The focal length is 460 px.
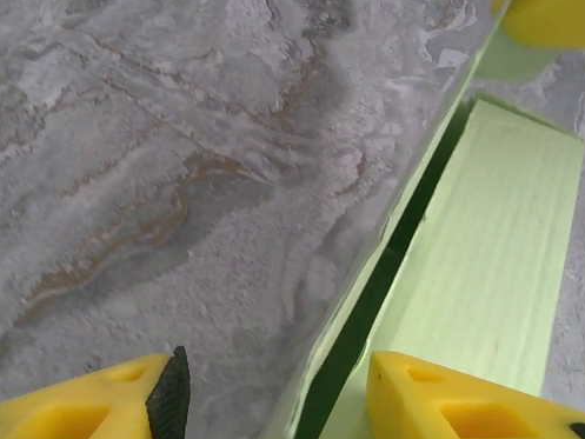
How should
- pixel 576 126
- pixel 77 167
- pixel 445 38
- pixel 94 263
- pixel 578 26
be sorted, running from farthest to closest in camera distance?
pixel 445 38 > pixel 576 126 > pixel 77 167 > pixel 94 263 > pixel 578 26

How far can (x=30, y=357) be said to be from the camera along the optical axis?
0.181m

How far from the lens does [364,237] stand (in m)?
0.248

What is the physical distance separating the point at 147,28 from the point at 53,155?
13.1 centimetres

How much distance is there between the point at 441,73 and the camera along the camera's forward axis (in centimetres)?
35.0

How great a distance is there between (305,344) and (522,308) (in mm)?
109

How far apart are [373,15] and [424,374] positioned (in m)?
0.361

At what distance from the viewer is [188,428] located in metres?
0.178

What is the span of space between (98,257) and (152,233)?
2.7cm

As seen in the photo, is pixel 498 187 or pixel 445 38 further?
pixel 445 38

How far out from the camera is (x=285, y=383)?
19.5 centimetres

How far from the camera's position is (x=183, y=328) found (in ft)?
0.656

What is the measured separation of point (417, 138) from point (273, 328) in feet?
0.538

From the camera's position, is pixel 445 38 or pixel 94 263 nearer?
pixel 94 263

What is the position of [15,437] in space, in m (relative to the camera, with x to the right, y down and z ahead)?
(-0.037, 0.029, 0.059)

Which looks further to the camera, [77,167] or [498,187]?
[77,167]

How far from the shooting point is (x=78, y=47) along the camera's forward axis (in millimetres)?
294

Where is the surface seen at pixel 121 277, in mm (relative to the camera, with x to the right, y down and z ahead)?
(-78, 26, 208)

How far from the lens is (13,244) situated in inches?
8.13

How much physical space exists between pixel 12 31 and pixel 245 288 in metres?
0.239

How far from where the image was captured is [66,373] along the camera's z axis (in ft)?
0.591

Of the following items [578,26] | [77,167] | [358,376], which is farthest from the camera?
[77,167]

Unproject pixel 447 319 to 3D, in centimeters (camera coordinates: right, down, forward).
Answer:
(3.6, 2.3, 11.0)
